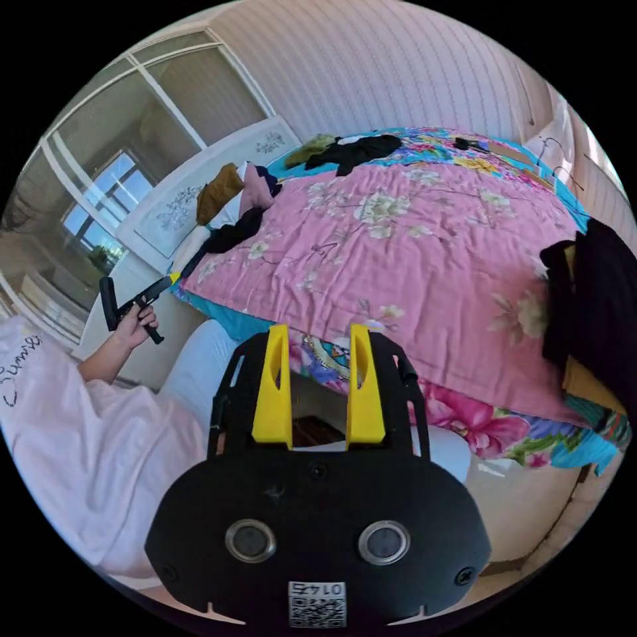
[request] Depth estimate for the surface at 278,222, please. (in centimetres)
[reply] around 60.4 cm
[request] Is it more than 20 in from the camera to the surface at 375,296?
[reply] nope
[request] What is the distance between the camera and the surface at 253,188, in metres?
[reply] around 0.637 m
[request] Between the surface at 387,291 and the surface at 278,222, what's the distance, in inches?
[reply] around 19.7 in
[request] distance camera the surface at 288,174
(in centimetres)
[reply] around 92.1 cm
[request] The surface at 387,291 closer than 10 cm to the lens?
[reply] nope
